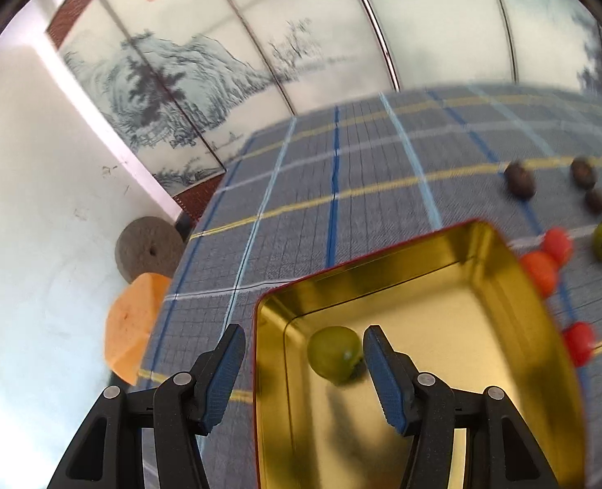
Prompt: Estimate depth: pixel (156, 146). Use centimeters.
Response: 120 centimeters

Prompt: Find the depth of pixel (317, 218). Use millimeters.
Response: 274 millimeters

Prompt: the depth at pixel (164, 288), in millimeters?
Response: 702 millimeters

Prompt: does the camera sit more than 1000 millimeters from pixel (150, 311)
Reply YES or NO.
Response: NO

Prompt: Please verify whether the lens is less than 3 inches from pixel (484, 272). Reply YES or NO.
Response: NO

